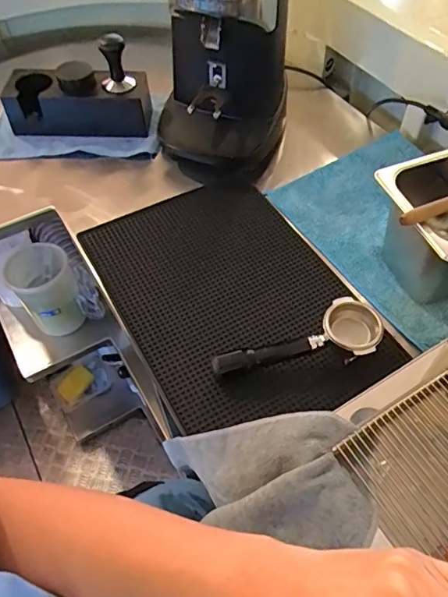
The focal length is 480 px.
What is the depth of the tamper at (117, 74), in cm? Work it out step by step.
Endpoints: (105, 34), (123, 94)
Real span ≈ 10.8 cm
Apparent span = √((123 - 105)² + (94 - 34)²) = 63 px
Distance from the camera = focal length × real span / apparent span = 480 × 10.8 / 63 = 82.3 cm
